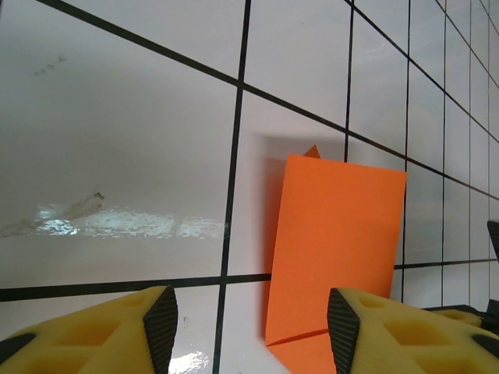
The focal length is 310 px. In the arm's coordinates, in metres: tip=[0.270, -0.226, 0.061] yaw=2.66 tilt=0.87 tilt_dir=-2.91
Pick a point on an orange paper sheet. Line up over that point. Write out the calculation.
Orange paper sheet: pixel (340, 213)
Spot straight below the gripper: (170, 274)
Offset right in the picture ≈ 0.092 m
Offset up in the picture ≈ 0.025 m
Picture right, in the arm's axes = (cos(yaw), sin(yaw)) = (cos(2.66), sin(2.66)) = (-0.886, 0.463)
Picture up, in the arm's axes = (-sin(yaw), cos(yaw)) = (-0.463, -0.886)
Move = offset right × picture right + offset up × picture up = 0.092 × (-0.886, 0.463) + 0.025 × (-0.463, -0.886) = (-0.093, 0.020) m
New position = tip + move = (0.270, -0.226) + (-0.093, 0.020) = (0.177, -0.206) m
Length of the move = √((-0.093)² + 0.020²) = 0.095 m
Lined up already (within 0.02 m)? 0.095 ≥ 0.02, so no
